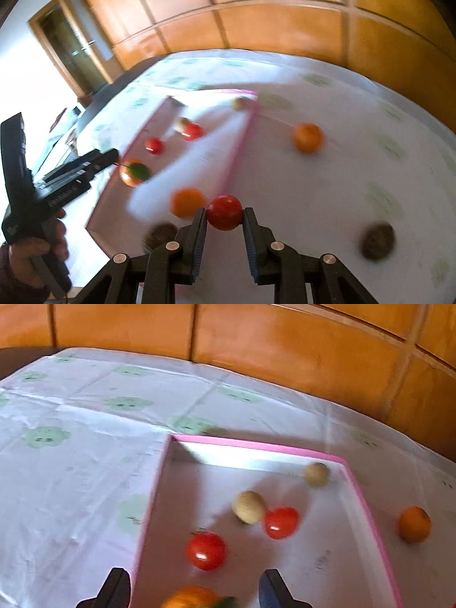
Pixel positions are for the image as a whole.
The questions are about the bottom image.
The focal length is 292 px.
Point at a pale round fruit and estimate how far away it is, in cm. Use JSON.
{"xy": [248, 506], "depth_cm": 22.8}
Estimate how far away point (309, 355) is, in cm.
43.3
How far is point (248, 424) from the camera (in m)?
0.357
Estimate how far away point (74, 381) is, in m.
0.423
